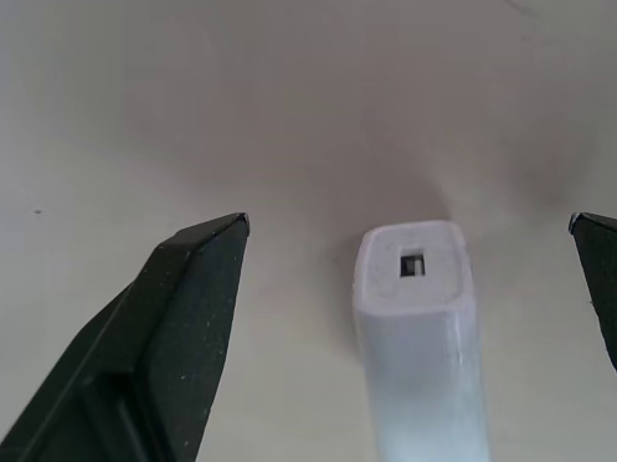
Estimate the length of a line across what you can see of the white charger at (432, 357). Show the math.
Real size ≈ 2.2 cm
Endpoints: (363, 363), (481, 353)
Apparent size = √((481 - 363)² + (363 - 353)²) = 118 px
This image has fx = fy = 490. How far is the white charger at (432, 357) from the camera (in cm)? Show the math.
Depth = focal length · real size / apparent size = 490 · 2.2 / 118 = 9.1 cm
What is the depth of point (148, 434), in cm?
6.2
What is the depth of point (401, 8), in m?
0.090
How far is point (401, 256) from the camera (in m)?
0.097
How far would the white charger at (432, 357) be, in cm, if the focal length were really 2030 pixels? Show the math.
Depth = focal length · real size / apparent size = 2030 · 2.2 / 118 = 37.8 cm
